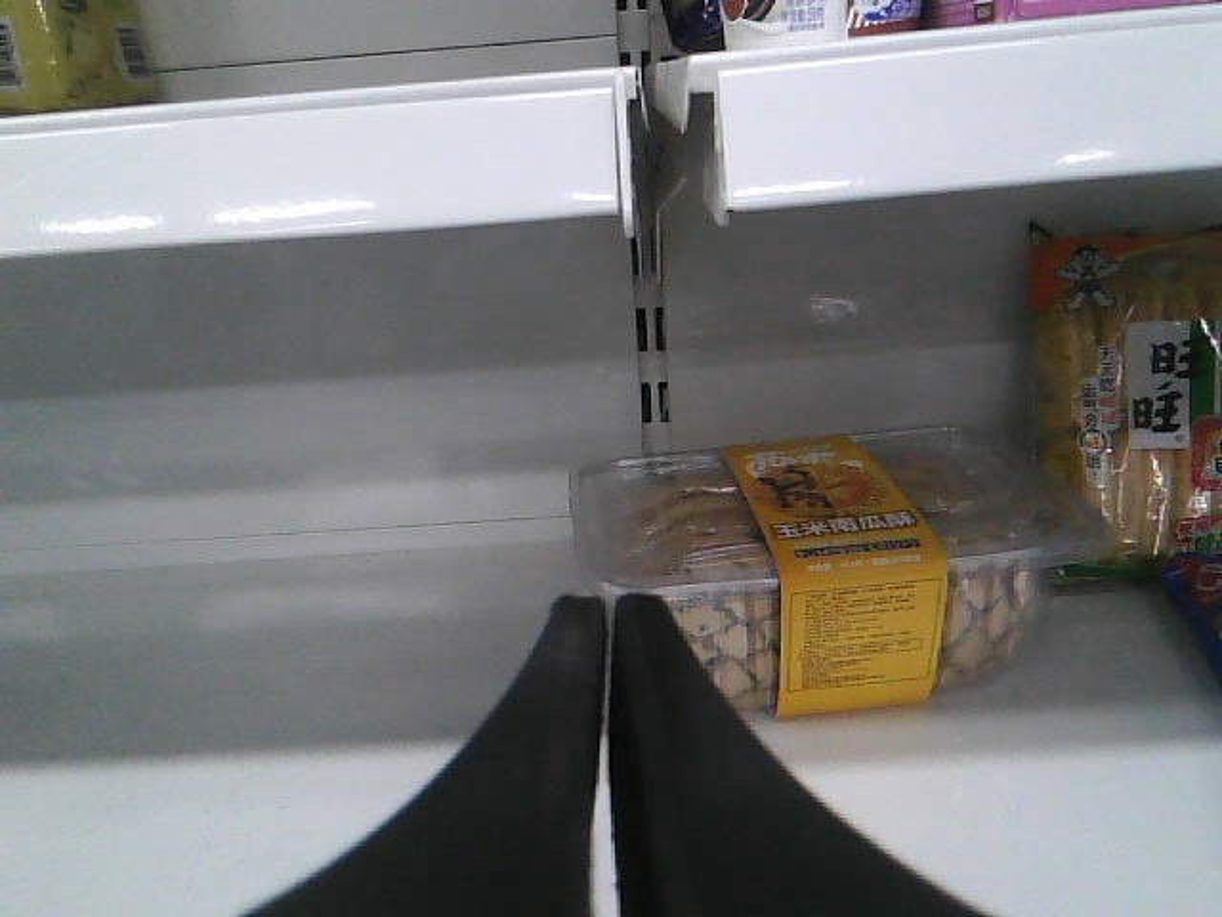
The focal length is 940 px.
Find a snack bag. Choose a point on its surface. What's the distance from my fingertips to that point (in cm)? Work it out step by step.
Where the fingertips would meet: pixel (612, 660), depth ≈ 12.0 cm
Snack bag: pixel (1127, 306), depth ≈ 54.8 cm
Forward = object depth - fingertip depth = 54.8 - 12.0 = 42.8 cm
Right of the fingertips ≈ 29.7 cm
Down from the fingertips ≈ -9.9 cm
Straight-line distance = sqrt(forward^2 + right^2 + down^2) = sqrt(42.8^2 + 29.7^2 + (-9.9)^2) = 53.0 cm
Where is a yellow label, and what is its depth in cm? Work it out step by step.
Position in the image: (860, 558)
Edges: (781, 583), (943, 550)
Size in the image = sqrt((943 - 781)^2 + (583 - 550)^2) = 165 px
True size ≈ 8.0 cm
Distance from the camera = focal length * true size / size in the image = 940 * 8.0 / 165 = 45.6 cm
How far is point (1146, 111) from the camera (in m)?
0.210
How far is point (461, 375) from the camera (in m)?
0.620
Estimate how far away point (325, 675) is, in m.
0.542
